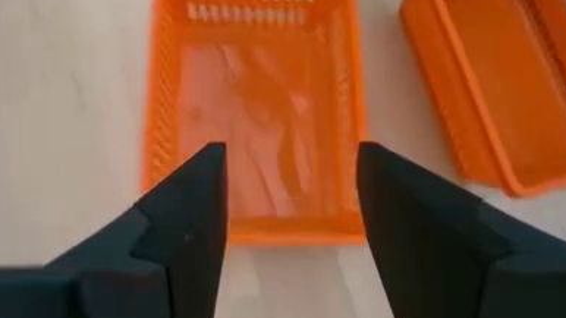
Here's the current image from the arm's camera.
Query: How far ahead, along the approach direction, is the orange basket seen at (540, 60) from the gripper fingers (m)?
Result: 0.237 meters
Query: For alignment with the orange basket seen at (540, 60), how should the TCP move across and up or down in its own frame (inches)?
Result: 7.9 inches to the right and 1.8 inches down
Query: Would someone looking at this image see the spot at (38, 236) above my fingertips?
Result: no
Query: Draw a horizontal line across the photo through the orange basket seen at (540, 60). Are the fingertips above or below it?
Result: below
